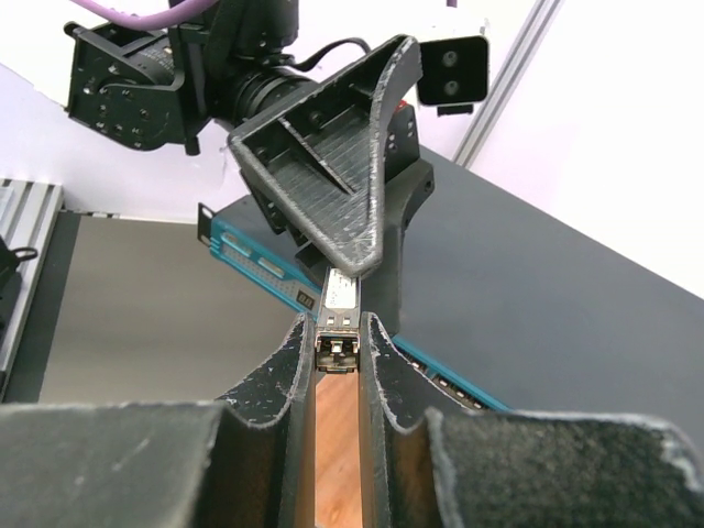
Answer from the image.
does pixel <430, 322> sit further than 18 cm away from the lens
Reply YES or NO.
YES
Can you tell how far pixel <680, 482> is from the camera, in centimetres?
Approximately 3.2 cm.
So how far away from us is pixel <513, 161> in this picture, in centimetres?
Somewhere near 78.7 cm.
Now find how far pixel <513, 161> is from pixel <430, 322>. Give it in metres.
Roughly 0.565 m.
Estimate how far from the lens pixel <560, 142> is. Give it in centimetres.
That's 69.3 cm.
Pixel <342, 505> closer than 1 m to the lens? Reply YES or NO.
YES
